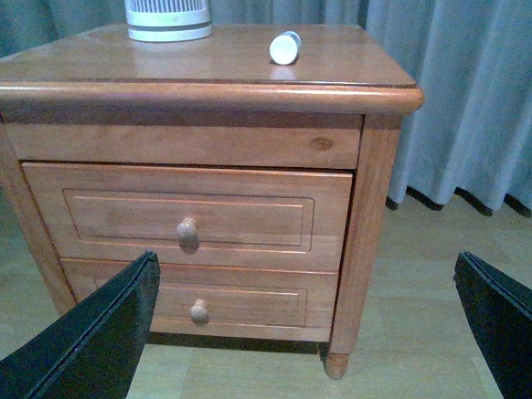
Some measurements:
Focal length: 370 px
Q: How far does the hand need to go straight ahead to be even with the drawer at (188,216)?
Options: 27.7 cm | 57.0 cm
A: 27.7 cm
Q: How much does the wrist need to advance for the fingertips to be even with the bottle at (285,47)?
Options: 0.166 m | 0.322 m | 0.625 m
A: 0.322 m
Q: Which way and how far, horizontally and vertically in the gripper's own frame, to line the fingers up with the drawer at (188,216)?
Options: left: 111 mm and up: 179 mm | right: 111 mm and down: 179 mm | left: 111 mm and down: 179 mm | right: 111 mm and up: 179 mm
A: left: 111 mm and down: 179 mm
